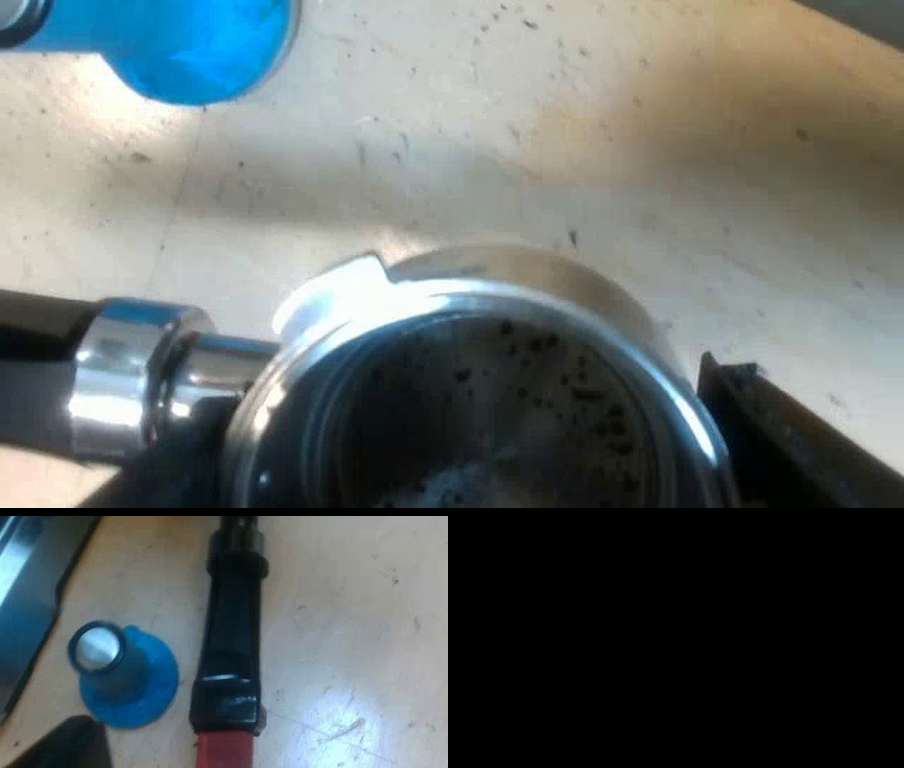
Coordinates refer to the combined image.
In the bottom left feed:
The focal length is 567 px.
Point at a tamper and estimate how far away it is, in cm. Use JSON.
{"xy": [123, 676], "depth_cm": 25.1}
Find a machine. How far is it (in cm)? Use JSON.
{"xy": [15, 538], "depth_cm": 27.2}
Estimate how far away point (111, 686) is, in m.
0.255
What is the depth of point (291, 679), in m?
0.304
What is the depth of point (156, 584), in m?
0.322
